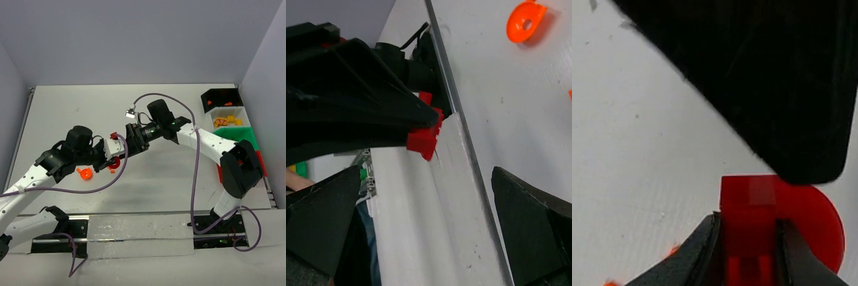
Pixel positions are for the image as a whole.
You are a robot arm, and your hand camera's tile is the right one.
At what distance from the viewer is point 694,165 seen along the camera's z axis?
338mm

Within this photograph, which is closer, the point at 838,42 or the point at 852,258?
the point at 838,42

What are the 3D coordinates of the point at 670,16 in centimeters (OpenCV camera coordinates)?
(-0.7, -2.0, 7.7)

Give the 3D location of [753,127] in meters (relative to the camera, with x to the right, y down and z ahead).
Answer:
(0.007, -0.003, 0.086)

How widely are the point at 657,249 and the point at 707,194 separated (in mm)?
54

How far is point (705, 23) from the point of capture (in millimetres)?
78

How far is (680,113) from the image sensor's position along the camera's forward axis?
0.345m

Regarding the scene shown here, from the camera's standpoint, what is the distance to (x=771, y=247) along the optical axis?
11.1 cm

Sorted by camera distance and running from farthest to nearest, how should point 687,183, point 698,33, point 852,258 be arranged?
point 687,183, point 852,258, point 698,33

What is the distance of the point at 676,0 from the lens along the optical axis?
0.077m

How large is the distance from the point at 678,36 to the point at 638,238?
0.284 metres

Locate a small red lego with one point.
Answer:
(748,281)

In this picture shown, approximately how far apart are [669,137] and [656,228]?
66mm

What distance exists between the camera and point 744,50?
0.081 metres

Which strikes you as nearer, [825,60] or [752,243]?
[825,60]

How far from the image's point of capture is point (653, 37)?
0.076m

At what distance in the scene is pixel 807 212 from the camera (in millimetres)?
145
